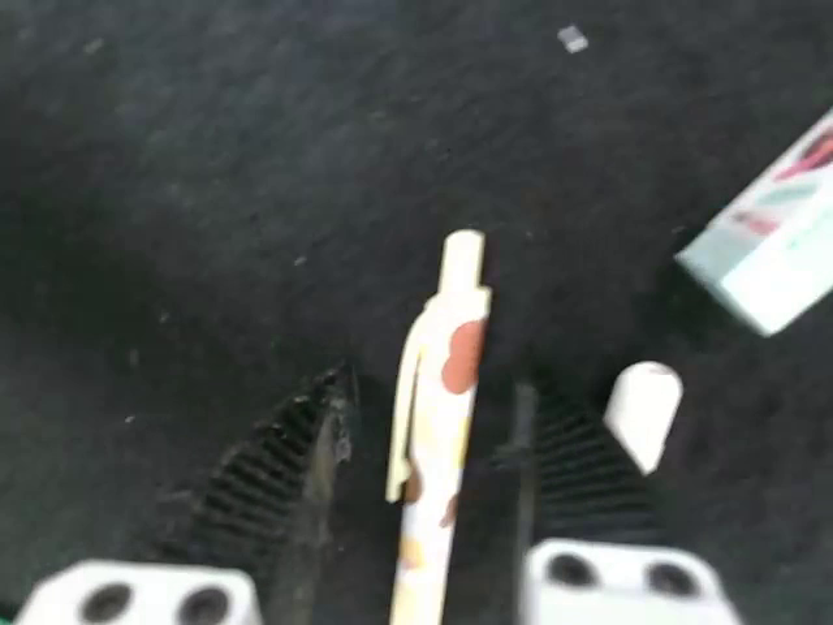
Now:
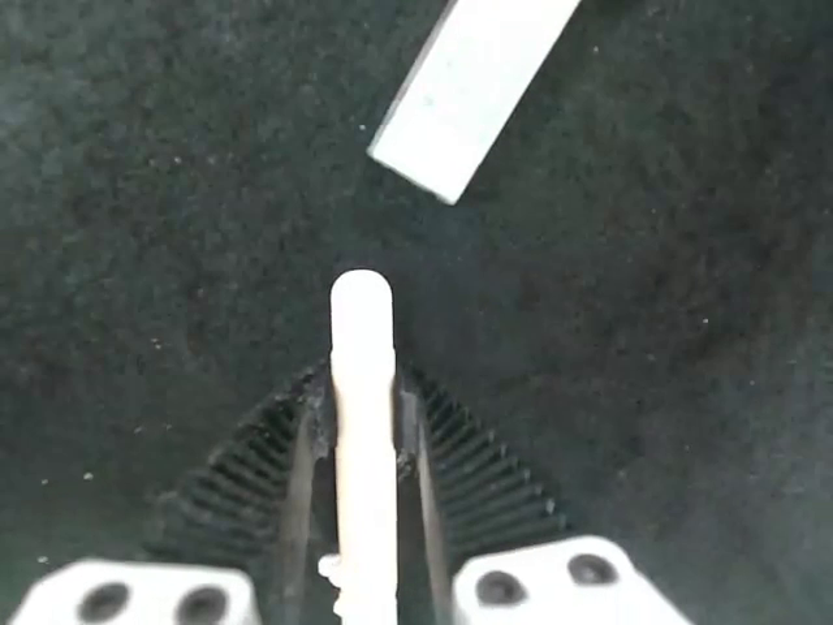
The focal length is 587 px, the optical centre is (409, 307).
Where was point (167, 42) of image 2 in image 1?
[531, 122]
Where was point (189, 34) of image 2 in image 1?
[554, 119]
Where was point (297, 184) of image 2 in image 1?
[601, 275]
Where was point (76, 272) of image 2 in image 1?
[365, 312]
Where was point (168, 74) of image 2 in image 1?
[520, 153]
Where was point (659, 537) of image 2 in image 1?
out of view
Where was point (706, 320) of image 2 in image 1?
out of view
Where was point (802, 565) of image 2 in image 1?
out of view
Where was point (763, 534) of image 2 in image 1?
out of view
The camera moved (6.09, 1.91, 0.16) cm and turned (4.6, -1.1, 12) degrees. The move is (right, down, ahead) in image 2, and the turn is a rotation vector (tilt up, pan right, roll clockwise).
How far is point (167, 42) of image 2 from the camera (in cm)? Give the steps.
In image 1: (531, 122)
Lens distortion: small
Corrected for the turn = (531, 122) rotated by (-4.6, 1.1, -12) degrees = (504, 150)
Parallax in x = 504 - 167 = 337 px
Pixels from centre = 504 - 409 = 95 px
Depth = (focal length * move right - pixels from centre * move ahead) / parallax = (587 * 6.09 - 95 * 0.16) / 337 = (3574.83 - 15.2) / 337 = 3559.63 / 337 = 10.6 cm
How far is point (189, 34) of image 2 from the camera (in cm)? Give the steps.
In image 1: (554, 119)
Lens distortion: small
Corrected for the turn = (554, 119) rotated by (-4.6, 1.1, -12) degrees = (526, 142)
Parallax in x = 526 - 189 = 337 px
Pixels from centre = 526 - 409 = 117 px
Depth = (focal length * move right - pixels from centre * move ahead) / parallax = (587 * 6.09 - 117 * 0.16) / 337 = (3574.83 - 18.72) / 337 = 3556.11 / 337 = 10.6 cm
